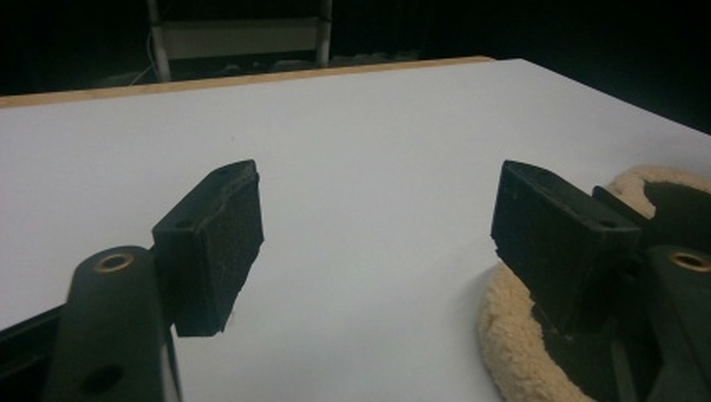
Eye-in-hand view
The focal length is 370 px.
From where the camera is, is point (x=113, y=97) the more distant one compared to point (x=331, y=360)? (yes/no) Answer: yes
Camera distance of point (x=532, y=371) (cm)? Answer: 15.4 cm
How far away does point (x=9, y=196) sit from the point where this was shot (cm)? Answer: 22.0 cm
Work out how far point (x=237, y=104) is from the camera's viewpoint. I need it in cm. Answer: 36.9 cm
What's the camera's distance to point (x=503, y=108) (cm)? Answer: 48.1 cm
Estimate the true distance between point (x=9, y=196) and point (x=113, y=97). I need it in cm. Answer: 15.3 cm
